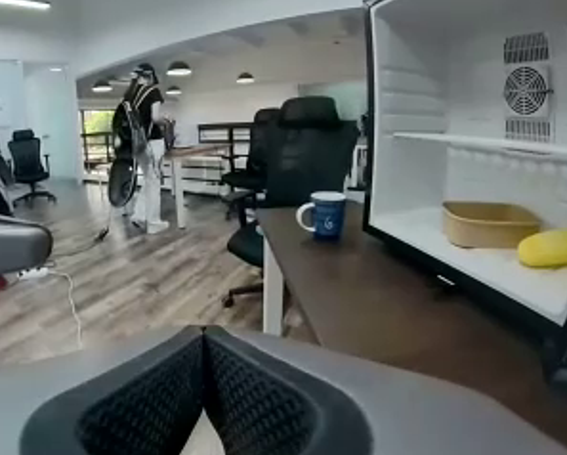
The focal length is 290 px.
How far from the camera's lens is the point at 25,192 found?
10.479ft

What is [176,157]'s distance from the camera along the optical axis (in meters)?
2.453

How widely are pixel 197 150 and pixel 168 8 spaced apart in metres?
2.092

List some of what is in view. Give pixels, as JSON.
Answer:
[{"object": "container", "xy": [489, 224]}]

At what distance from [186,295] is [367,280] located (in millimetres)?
1452

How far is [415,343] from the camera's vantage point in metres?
0.350

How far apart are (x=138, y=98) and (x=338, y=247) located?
2253 millimetres

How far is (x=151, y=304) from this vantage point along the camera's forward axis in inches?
62.11

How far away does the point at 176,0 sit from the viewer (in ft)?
9.027

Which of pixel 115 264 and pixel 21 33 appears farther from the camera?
pixel 21 33

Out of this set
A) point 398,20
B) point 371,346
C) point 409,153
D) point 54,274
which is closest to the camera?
point 371,346

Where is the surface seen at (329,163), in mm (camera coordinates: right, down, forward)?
(248, -330, 1526)

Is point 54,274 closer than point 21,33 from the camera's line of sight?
Yes

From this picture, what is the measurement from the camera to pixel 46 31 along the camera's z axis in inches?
116.06

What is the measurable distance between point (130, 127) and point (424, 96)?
7.417 ft

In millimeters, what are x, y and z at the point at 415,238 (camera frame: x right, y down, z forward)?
(233, 22, 518)

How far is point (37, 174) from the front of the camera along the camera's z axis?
317.1 centimetres

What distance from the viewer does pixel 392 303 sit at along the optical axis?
430mm
